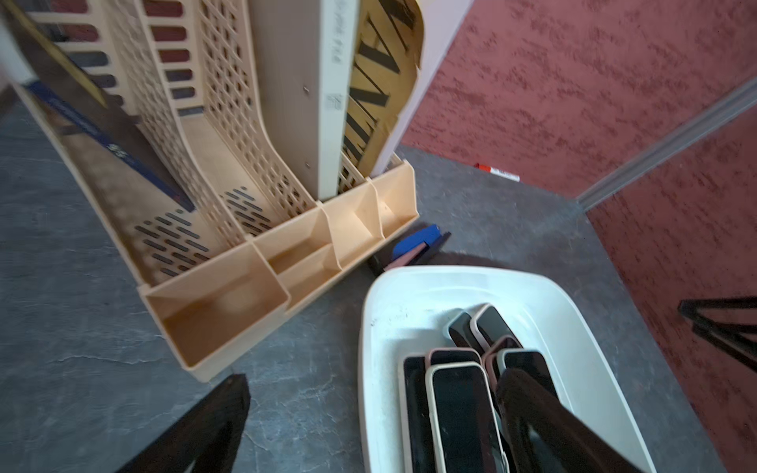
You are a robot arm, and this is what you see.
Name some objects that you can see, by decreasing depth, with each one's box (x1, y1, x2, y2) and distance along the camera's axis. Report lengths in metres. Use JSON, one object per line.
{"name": "blue plastic object", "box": [391, 225, 441, 261], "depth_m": 0.431}
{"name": "smartphone", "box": [470, 304, 517, 350], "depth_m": 0.392}
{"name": "white plastic bin", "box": [359, 266, 656, 473], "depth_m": 0.374}
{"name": "smartphone", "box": [445, 309, 485, 355], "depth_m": 0.362}
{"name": "smartphone", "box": [482, 335, 522, 393], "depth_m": 0.333}
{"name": "smartphone", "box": [497, 349, 558, 398], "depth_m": 0.333}
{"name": "smartphone", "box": [425, 347, 481, 369], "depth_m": 0.308}
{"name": "smartphone", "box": [398, 354, 436, 473], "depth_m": 0.268}
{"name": "smartphone", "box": [425, 362, 509, 473], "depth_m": 0.267}
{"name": "beige plastic file organizer", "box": [17, 0, 418, 381], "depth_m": 0.246}
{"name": "white book", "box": [370, 0, 473, 177], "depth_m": 0.214}
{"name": "white book", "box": [249, 0, 360, 201], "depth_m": 0.193}

